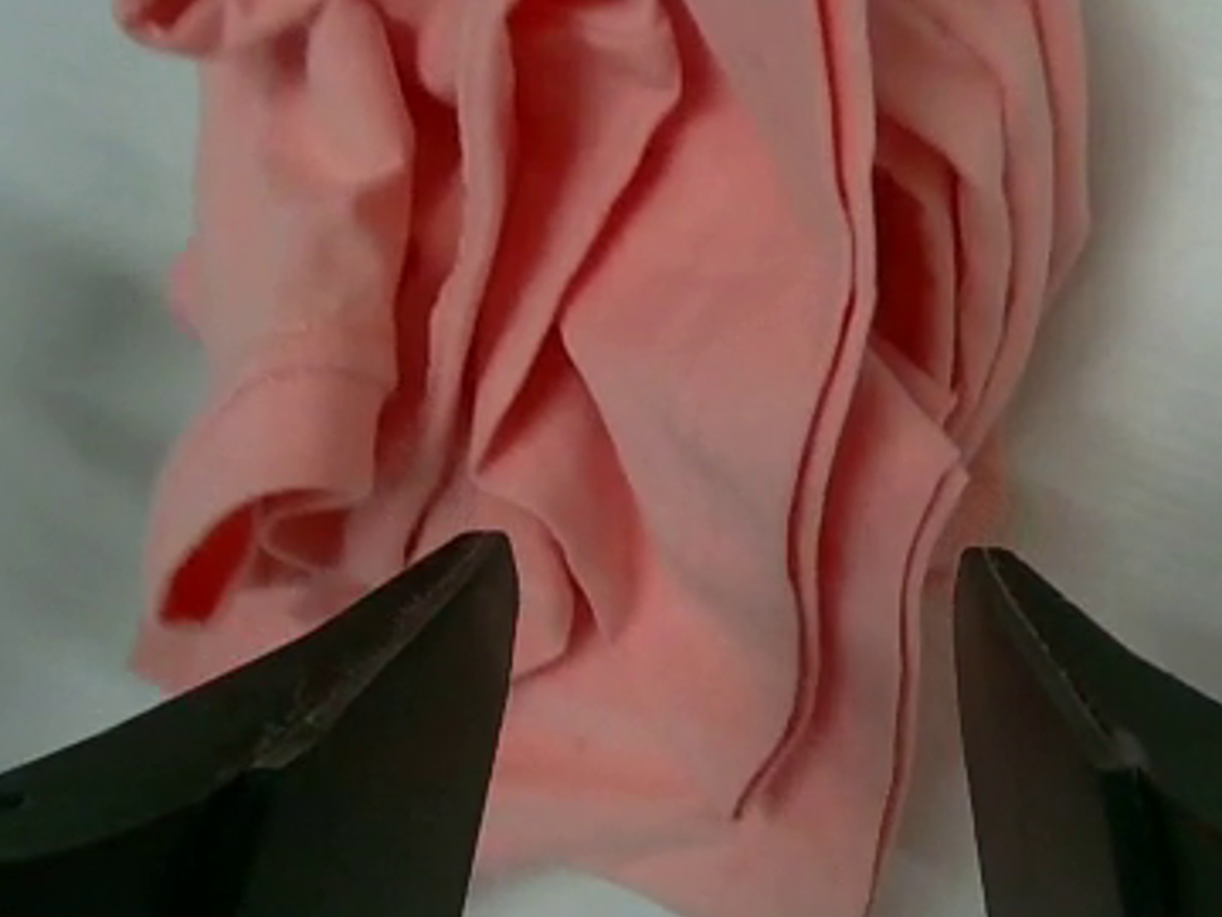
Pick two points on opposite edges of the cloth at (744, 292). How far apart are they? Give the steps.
Real size: about 16.1 cm
Edges: (197, 333), (1067, 268)
Size in the image = sqrt((1067 - 197)^2 + (333 - 268)^2) = 872 px
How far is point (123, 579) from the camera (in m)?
0.372
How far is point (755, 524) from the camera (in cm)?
20.4
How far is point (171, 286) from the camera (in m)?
0.347
